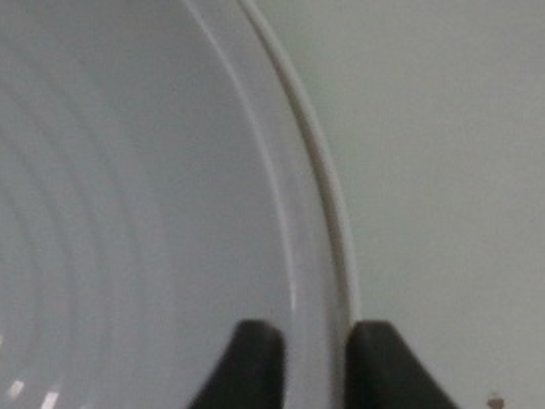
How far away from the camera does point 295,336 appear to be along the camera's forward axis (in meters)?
0.157

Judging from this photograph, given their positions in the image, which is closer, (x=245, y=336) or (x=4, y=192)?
(x=245, y=336)

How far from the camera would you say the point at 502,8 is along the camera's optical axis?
15.6 centimetres

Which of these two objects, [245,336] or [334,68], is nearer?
[245,336]

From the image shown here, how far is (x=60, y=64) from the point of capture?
0.156m

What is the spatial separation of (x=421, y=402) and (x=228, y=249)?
67 millimetres

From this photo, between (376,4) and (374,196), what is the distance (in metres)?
0.035

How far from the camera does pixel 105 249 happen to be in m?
0.160

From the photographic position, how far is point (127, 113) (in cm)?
15.6

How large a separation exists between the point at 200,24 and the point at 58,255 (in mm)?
49

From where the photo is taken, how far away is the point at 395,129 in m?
0.163

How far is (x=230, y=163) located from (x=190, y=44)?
0.071 ft

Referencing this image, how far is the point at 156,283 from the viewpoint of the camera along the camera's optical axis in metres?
0.159

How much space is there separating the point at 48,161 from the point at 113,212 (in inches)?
0.59

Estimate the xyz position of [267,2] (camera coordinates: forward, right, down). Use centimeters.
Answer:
(16.2, -0.1, -3.7)

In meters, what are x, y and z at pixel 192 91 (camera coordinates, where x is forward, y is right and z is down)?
(0.154, -0.014, -0.020)

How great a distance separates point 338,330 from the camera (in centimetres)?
16.5

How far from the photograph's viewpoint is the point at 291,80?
0.163m

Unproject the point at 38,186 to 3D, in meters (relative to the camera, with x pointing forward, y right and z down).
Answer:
(0.160, -0.042, -0.003)

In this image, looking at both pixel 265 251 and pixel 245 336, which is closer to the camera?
pixel 245 336

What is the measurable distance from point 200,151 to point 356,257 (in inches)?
1.43
